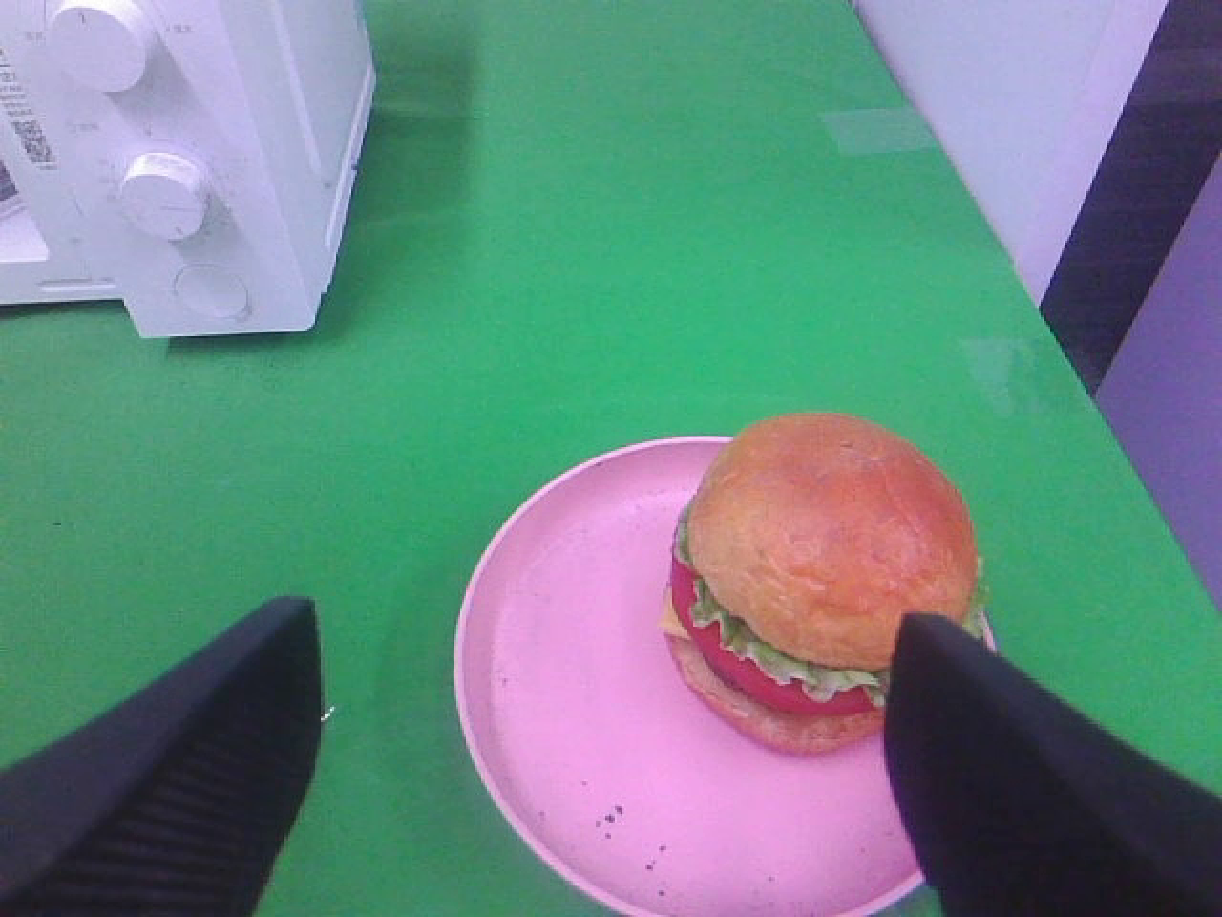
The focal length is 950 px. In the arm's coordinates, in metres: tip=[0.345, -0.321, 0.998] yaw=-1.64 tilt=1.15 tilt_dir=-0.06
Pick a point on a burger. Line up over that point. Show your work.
Burger: pixel (827, 572)
Where the gripper would land: below the image
Gap right in the image ~ 0.065 m
Gap up in the image ~ 0.103 m
Image right, in the arm's axes = (cos(yaw), sin(yaw)) = (cos(-1.64), sin(-1.64)) = (-0.069, -0.998)
Image up, in the arm's axes = (-sin(yaw), cos(yaw)) = (0.998, -0.069)
Move = gap right * image right + gap up * image up = 0.065 * (-0.069, -0.998) + 0.103 * (0.998, -0.069) = (0.098, -0.072) m
Goal = tip + move = (0.345, -0.321) + (0.098, -0.072) = (0.443, -0.393) m
Length of the move = sqrt(0.098**2 + (-0.072)**2) = 0.122 m
Already lined up (within 0.02 m)? 0.122 >= 0.02, so no
